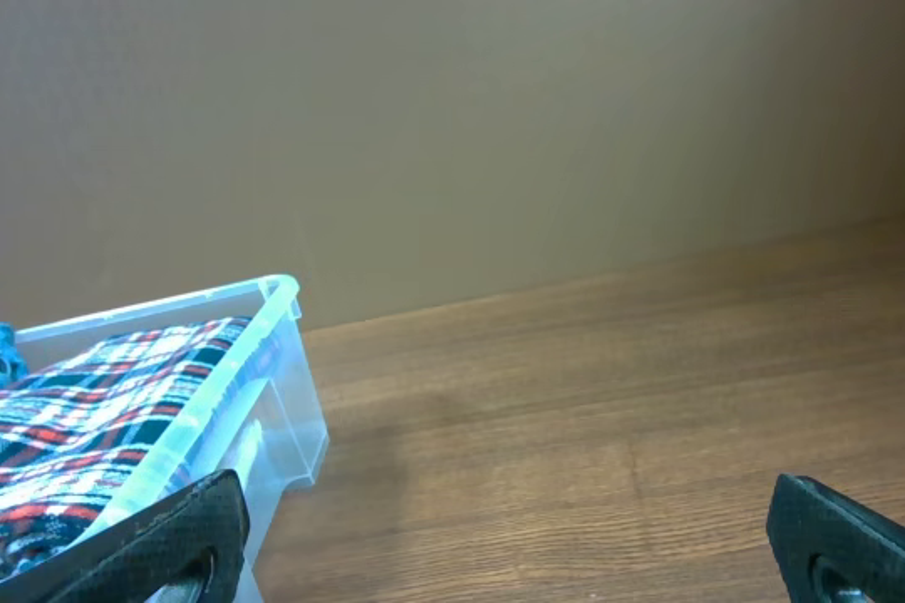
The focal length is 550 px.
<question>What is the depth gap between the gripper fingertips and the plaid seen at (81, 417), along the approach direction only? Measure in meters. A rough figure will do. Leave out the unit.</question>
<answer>0.17</answer>
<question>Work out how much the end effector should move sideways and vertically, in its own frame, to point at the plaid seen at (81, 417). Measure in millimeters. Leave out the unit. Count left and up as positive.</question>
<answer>240, -108</answer>
